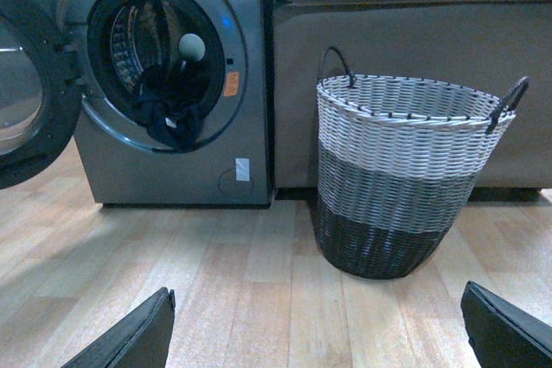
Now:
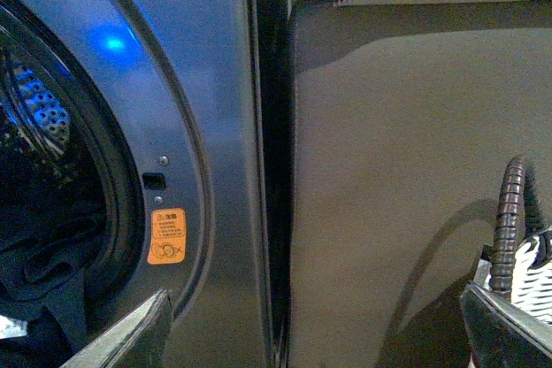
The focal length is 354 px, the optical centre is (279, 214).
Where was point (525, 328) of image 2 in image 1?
on the gripper
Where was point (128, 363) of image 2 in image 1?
on the gripper
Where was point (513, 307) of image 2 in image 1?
on the gripper
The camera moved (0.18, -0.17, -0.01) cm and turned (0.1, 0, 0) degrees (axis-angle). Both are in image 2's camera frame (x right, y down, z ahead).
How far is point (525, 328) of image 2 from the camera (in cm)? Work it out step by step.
Match in image 1: it moves with the camera, so can't triangulate
Estimated depth ≈ 7.8 cm
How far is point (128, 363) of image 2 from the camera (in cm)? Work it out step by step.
Match in image 1: it moves with the camera, so can't triangulate
Estimated depth ≈ 7.6 cm
